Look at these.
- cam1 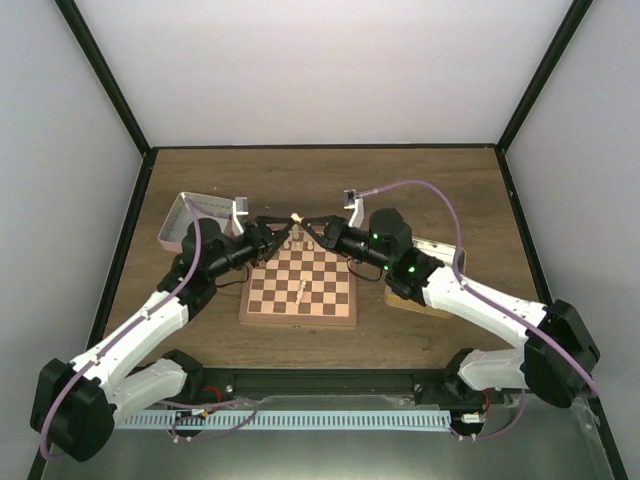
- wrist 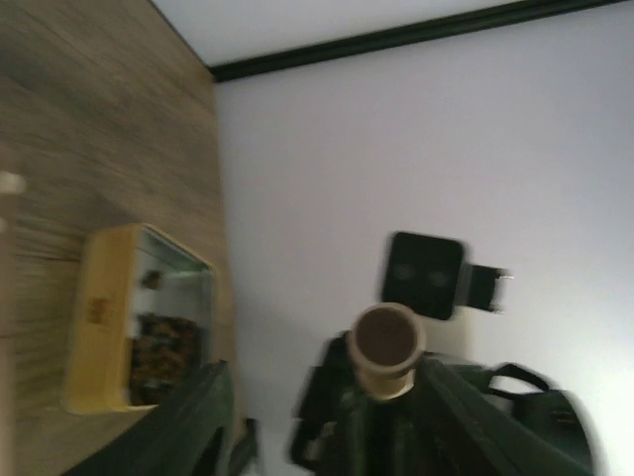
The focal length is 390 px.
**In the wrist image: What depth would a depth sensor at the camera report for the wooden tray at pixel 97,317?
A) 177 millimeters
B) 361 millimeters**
B)

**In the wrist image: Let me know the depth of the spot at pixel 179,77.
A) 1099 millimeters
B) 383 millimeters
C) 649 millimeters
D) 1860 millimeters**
C)

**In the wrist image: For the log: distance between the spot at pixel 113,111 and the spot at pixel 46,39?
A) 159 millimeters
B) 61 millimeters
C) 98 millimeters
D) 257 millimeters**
C)

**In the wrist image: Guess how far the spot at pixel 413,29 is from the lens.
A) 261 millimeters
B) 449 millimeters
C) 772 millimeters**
C)

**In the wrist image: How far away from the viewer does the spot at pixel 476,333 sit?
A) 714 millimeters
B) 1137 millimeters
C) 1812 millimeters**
A)

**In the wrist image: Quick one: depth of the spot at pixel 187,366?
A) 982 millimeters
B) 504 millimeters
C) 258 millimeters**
B)

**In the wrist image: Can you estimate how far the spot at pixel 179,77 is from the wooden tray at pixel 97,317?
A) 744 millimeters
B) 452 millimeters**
B)

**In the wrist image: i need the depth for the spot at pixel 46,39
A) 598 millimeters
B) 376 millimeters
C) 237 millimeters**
B)

